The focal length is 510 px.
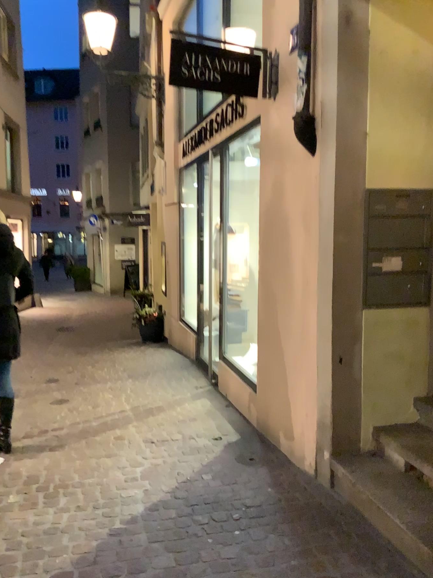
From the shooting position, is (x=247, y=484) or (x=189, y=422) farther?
(x=189, y=422)

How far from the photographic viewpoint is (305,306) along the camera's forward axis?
323cm

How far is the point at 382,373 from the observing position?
2.96 metres

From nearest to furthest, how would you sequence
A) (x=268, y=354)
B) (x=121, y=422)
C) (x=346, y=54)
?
1. (x=346, y=54)
2. (x=268, y=354)
3. (x=121, y=422)

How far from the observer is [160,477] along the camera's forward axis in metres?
3.18

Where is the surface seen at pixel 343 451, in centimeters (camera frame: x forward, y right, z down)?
(297, 74, 94)

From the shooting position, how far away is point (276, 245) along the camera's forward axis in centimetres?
343

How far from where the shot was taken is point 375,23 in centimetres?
271

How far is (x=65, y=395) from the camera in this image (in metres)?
4.94

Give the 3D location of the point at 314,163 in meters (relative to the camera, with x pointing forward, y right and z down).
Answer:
(2.92, 0.56, -0.71)

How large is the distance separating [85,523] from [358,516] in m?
1.40

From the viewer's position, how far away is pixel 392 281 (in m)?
2.91

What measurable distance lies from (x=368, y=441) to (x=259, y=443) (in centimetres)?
97

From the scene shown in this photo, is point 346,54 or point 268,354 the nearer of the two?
point 346,54

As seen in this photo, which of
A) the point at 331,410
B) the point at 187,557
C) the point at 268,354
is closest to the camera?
the point at 187,557

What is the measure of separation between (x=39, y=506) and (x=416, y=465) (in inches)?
79.7

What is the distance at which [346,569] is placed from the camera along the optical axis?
2.21 meters

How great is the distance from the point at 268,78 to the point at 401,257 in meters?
1.55

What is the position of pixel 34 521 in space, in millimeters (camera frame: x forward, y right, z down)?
(2683, -953, 1217)

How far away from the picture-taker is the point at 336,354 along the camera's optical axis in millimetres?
2915

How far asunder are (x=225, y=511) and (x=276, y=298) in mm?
1400

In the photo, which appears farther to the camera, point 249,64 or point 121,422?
point 121,422

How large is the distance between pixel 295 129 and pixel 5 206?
7.10 ft
